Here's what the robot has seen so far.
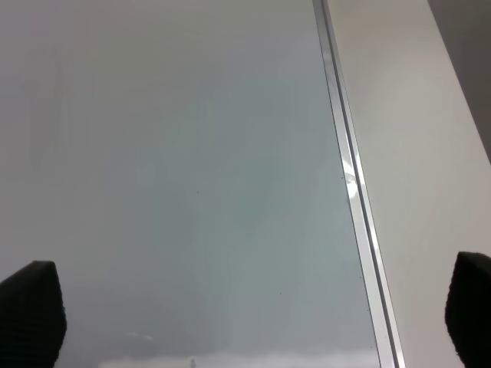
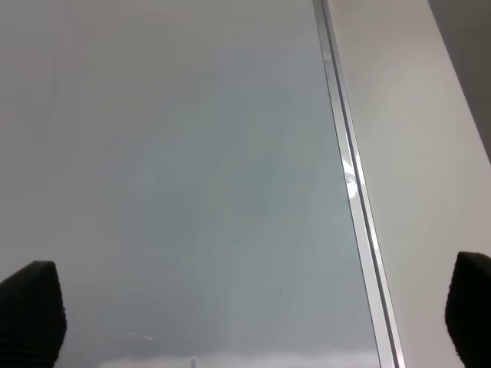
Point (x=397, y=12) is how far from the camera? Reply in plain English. From the lens, point (x=397, y=12) is about 22.5 inches away.
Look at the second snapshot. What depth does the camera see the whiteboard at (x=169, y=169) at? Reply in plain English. The camera is separated from the whiteboard at (x=169, y=169) by 16.4 inches.
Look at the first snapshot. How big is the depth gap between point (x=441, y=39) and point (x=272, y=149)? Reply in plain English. The camera's distance to point (x=441, y=39) is greater than its distance to point (x=272, y=149) by 4.2 inches.
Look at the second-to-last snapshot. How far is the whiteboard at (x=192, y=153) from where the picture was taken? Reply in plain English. Seen from the camera, the whiteboard at (x=192, y=153) lies at a depth of 16.8 inches.
